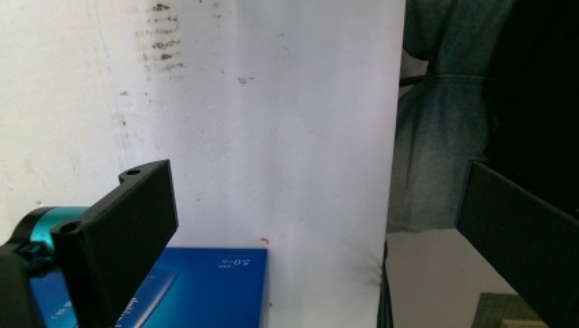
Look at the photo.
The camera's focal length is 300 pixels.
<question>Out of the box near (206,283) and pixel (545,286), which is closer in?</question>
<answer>Pixel (545,286), by the look of it.</answer>
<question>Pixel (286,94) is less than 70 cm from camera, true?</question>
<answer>Yes</answer>
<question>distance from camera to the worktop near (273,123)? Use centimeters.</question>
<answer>Around 32.2 cm.</answer>
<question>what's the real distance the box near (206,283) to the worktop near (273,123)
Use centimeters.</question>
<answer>Around 18.0 cm, point to point.</answer>
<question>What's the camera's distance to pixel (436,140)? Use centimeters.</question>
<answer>Pixel (436,140) sits about 40.5 cm away.</answer>
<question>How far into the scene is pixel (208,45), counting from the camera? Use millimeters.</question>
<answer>298 mm.</answer>
